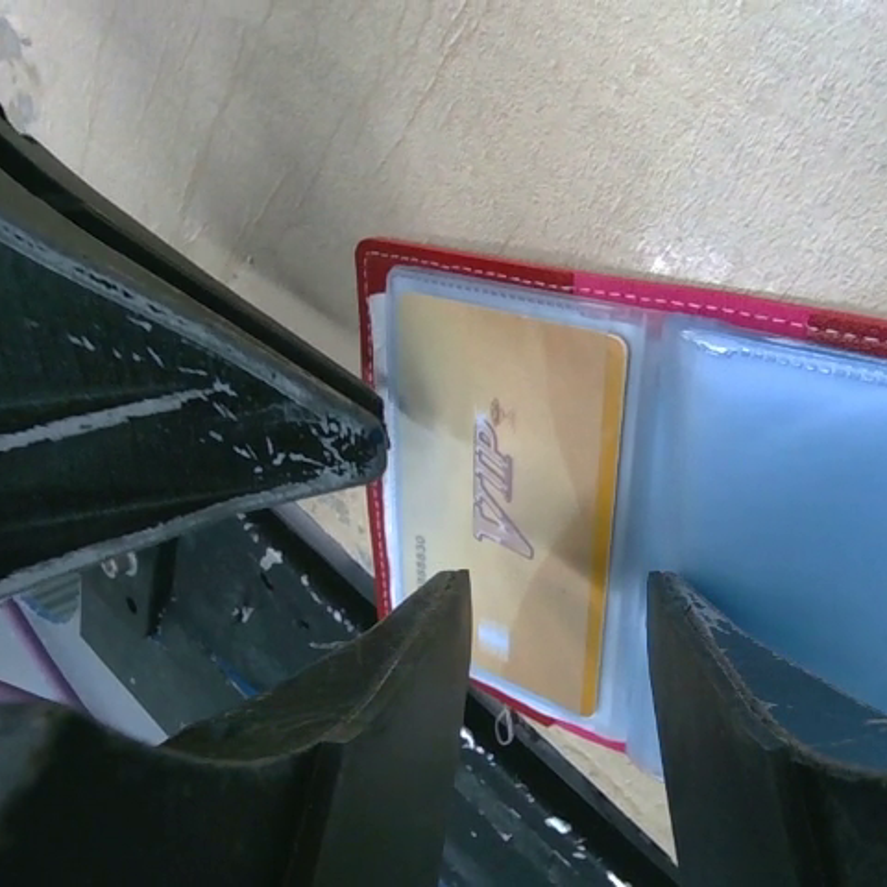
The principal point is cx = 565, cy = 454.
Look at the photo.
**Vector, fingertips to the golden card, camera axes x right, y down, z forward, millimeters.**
(-9, -41, 7)

